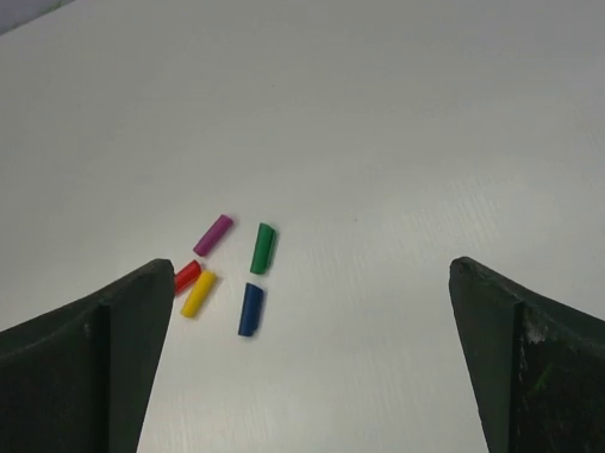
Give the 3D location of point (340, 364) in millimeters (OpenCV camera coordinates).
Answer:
(27, 100, 341)

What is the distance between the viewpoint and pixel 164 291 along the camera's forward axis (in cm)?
14.2

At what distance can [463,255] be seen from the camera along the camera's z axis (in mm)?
337

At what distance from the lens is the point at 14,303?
459 millimetres

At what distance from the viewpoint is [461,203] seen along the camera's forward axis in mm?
349

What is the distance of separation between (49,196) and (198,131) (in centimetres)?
17.9

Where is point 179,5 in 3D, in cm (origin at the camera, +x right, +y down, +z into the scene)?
(-14.0, -25.1, 52.6)

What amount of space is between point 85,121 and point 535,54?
1.476 feet

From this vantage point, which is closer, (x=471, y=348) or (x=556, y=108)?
(x=471, y=348)

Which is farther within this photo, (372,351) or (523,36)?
(523,36)

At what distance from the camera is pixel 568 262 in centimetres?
31.3

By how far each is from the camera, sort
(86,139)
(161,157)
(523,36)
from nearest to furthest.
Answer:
(523,36) → (161,157) → (86,139)

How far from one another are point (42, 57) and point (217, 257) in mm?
385

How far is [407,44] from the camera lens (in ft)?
1.340

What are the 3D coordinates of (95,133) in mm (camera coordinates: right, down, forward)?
(-221, -99, 501)

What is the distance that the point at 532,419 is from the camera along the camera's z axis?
93mm

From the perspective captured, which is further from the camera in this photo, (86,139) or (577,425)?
(86,139)

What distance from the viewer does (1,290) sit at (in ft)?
1.540

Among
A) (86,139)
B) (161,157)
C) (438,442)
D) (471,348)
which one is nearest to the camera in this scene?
(471,348)

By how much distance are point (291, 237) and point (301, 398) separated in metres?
0.126

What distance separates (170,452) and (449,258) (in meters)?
0.257

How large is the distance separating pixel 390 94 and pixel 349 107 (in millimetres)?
36

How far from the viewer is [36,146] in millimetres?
525
